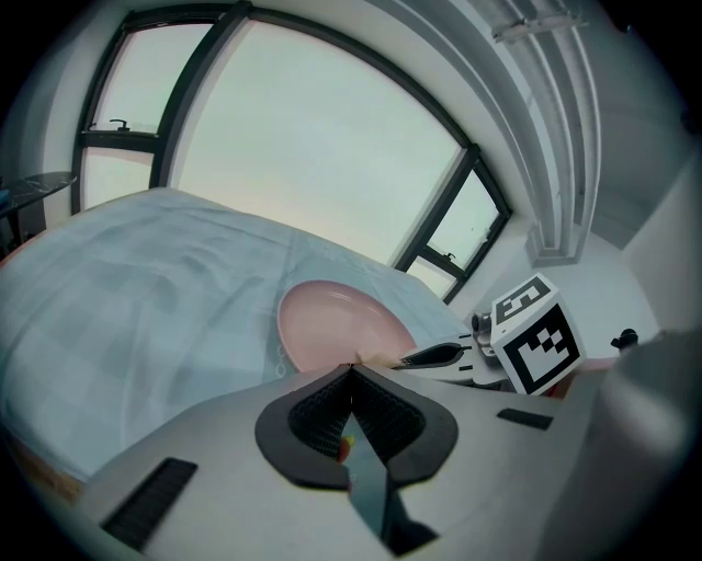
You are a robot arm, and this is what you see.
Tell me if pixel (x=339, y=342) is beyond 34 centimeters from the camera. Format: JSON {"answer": false}
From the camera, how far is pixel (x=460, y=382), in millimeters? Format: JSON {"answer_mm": 117}
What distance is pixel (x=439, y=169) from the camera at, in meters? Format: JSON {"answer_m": 0.949}
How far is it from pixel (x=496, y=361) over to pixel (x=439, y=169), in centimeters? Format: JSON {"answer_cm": 130.3}
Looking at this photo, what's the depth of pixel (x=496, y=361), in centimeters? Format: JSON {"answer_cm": 10.2}
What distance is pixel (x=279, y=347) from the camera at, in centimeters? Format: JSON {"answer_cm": 19.7}
